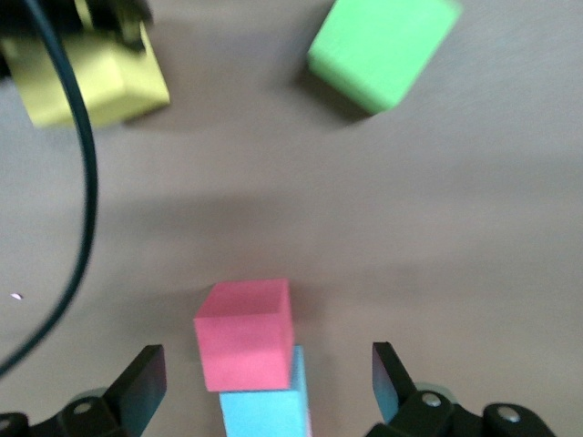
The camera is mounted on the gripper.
The fingertips would draw level with the yellow block near [122, 86] after a forward move of 3.9 cm.
For the TCP to aim directly at the yellow block near [122, 86], the required in-plane correction is 8.1 cm to the left and 12.8 cm up.
To bring the fingertips to the blue block near [266, 413], the gripper must move 0.7 cm to the left, 8.1 cm down and 6.6 cm forward.
Measured against the claw, the red block near [243, 328] lies left.
